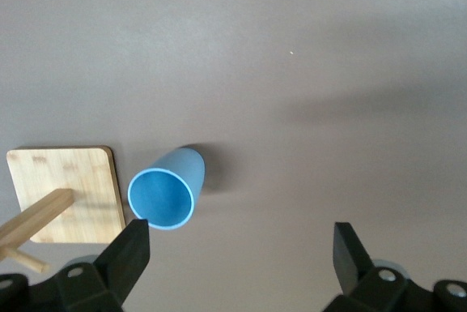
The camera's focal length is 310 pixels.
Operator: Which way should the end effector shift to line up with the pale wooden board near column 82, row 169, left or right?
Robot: Left.
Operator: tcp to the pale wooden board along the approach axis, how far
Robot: 29.6 cm.
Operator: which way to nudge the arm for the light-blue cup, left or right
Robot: Left.
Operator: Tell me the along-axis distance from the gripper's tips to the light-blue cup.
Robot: 25.6 cm.
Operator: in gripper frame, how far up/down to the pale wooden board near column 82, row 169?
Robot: Down by 3.6 cm.
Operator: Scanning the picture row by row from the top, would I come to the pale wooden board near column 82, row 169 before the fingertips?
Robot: Yes.
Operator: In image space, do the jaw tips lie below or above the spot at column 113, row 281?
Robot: Above.
